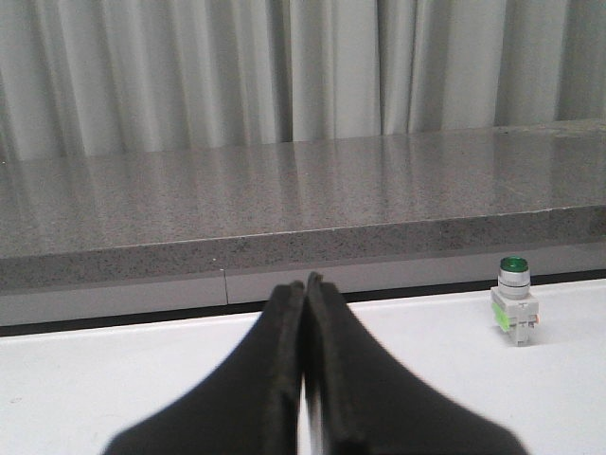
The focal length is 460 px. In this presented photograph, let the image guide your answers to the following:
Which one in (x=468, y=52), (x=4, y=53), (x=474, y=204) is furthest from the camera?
(x=468, y=52)

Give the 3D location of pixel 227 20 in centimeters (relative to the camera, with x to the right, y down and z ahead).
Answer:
(-17.9, -43.7, 109.9)

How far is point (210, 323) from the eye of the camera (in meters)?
0.528

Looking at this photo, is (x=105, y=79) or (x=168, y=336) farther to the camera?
(x=105, y=79)

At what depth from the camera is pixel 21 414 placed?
1.311 feet

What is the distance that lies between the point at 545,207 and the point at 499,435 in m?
0.544

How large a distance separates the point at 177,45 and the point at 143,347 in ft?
2.678

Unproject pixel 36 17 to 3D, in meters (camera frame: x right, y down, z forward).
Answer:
(-0.596, -0.421, 1.043)

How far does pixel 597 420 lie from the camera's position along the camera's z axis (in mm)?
353

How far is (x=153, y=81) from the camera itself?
1.099 meters

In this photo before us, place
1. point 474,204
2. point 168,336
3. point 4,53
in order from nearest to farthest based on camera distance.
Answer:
point 168,336 < point 474,204 < point 4,53

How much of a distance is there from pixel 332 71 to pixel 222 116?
0.288 m

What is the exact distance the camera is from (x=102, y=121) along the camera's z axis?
1.116 meters

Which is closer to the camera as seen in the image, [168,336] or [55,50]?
[168,336]

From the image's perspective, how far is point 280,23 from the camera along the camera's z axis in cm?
110.1

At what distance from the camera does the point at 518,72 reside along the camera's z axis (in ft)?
3.942

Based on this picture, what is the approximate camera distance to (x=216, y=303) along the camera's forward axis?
54.1 cm

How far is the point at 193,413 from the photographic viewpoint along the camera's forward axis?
6.5 cm

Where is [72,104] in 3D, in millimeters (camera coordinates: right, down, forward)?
(-541, -238, 1095)

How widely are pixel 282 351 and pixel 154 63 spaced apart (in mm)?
1123

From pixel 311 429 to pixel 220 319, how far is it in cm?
45.6

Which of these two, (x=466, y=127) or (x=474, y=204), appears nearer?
(x=474, y=204)

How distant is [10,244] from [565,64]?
1.233 metres
